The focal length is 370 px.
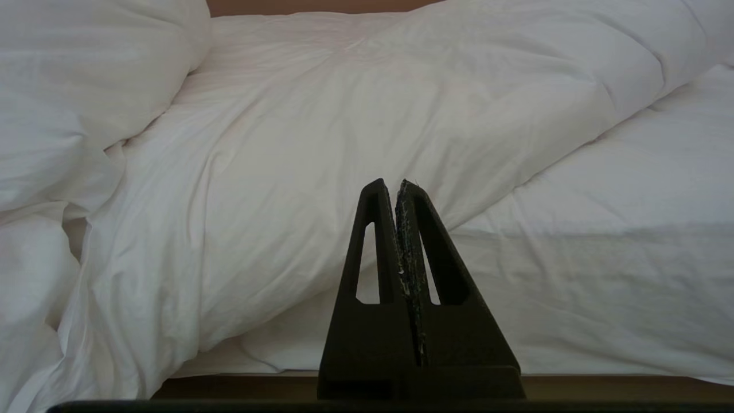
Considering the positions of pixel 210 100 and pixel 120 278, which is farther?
pixel 210 100

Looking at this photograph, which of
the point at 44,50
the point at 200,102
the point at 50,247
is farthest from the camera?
the point at 200,102

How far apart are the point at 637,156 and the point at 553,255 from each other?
20.1cm

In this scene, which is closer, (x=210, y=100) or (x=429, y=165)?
(x=429, y=165)

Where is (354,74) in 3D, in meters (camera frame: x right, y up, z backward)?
(-0.019, 0.186, -0.500)

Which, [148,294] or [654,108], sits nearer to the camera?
[148,294]

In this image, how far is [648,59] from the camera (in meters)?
0.509

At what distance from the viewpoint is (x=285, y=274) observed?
353 millimetres

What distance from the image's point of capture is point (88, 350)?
11.33 inches

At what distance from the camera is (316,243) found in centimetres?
35.4

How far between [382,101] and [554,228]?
0.797 ft

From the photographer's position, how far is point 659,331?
0.436m

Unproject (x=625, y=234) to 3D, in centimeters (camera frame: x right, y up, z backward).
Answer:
(28.2, -2.6, -40.2)

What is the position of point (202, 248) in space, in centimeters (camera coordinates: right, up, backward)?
(-15.2, -3.4, -33.6)

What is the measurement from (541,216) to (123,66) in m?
0.536

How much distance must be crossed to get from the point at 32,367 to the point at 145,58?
0.404 meters

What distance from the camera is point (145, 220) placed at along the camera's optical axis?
33.9cm

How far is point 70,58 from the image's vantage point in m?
0.399

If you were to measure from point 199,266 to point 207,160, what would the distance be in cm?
11.1

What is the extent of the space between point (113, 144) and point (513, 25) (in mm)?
556

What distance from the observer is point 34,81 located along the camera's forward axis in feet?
1.137

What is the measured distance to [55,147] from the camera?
314 millimetres

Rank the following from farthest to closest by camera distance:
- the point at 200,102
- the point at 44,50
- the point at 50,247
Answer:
1. the point at 200,102
2. the point at 44,50
3. the point at 50,247
